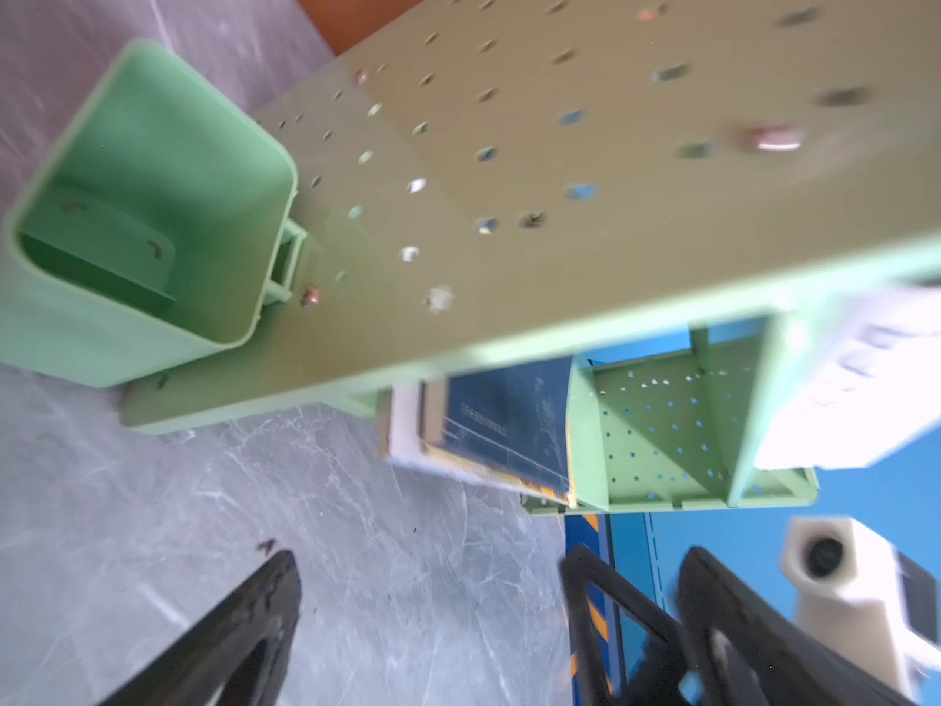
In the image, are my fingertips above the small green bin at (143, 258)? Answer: No.
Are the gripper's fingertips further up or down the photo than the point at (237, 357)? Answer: The gripper's fingertips are further down in the photo.
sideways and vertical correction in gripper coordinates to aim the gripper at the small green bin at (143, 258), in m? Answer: Move 0.174 m left and 0.036 m up.
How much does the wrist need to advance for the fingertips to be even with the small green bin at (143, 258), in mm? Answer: Estimated 132 mm.
